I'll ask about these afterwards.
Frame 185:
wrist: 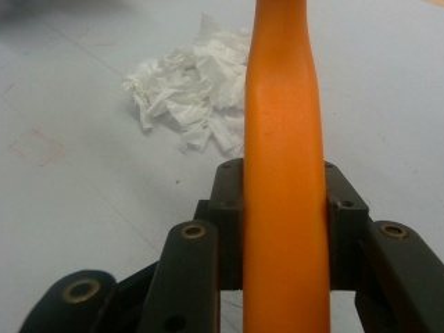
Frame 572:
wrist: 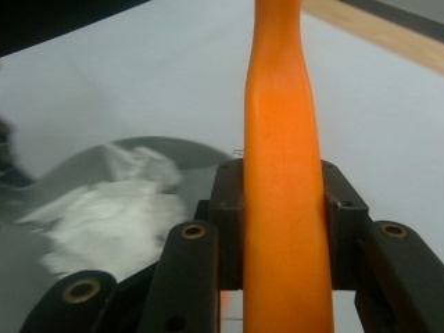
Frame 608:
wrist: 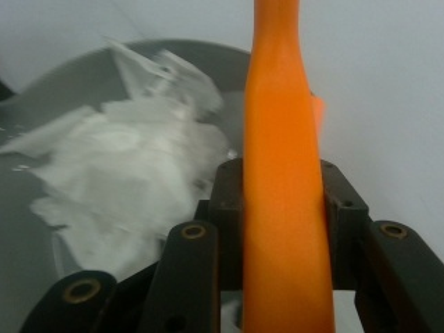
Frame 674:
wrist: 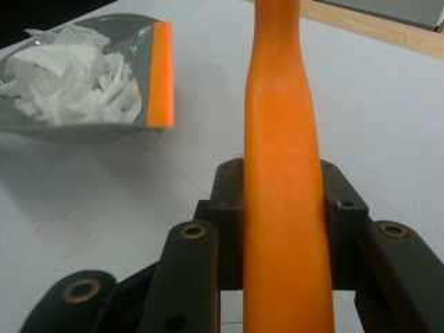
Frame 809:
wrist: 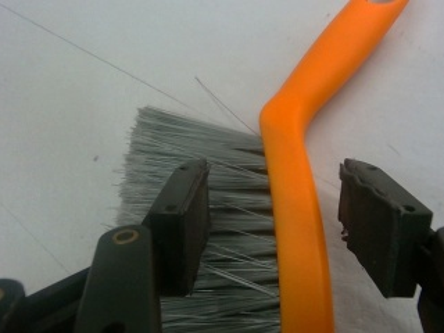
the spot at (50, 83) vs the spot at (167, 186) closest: the spot at (167, 186)
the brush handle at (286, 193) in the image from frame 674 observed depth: 82 mm
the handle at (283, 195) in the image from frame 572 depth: 82 mm
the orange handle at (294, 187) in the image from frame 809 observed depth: 96 mm
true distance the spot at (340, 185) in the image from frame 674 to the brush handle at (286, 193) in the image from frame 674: 17 mm
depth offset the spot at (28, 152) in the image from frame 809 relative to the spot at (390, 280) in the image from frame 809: 102 mm
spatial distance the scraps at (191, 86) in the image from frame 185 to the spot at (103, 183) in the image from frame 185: 102 mm
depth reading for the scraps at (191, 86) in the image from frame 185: 250 mm
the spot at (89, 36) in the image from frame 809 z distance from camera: 198 mm
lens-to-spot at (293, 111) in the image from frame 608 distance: 94 mm
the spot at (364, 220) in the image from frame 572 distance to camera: 73 mm
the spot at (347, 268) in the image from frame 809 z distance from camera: 108 mm
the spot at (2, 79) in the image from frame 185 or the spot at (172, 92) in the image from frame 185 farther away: the spot at (2, 79) in the image from frame 185
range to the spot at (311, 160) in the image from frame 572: 86 mm
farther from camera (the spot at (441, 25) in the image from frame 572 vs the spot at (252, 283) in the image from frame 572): the spot at (441, 25) in the image from frame 572
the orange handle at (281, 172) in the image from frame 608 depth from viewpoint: 85 mm
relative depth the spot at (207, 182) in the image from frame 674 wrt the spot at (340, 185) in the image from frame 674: 178 mm
